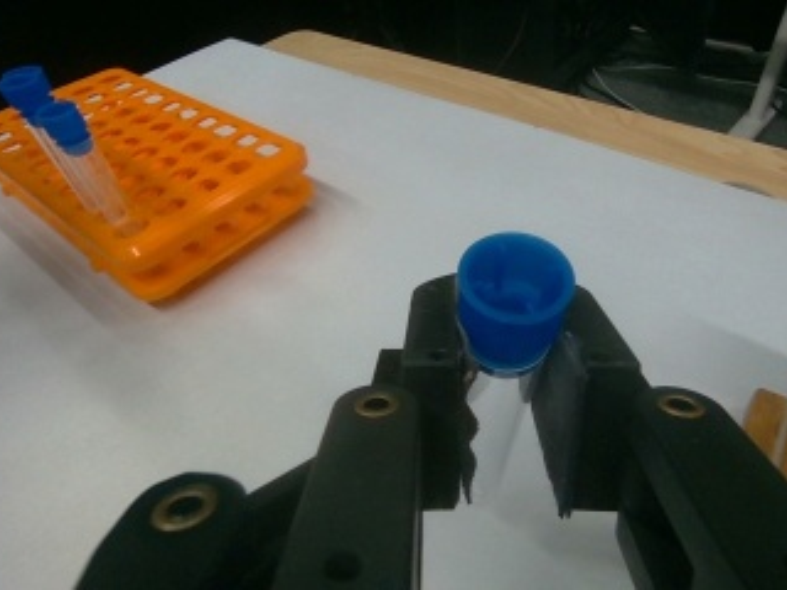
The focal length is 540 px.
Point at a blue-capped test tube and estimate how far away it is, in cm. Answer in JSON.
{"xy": [87, 173], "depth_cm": 24.5}
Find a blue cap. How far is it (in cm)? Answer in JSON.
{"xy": [515, 276], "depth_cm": 8.9}
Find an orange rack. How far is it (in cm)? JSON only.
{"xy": [215, 185], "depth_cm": 30.6}
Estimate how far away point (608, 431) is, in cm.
7.8
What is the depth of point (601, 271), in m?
0.294
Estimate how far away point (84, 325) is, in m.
0.296
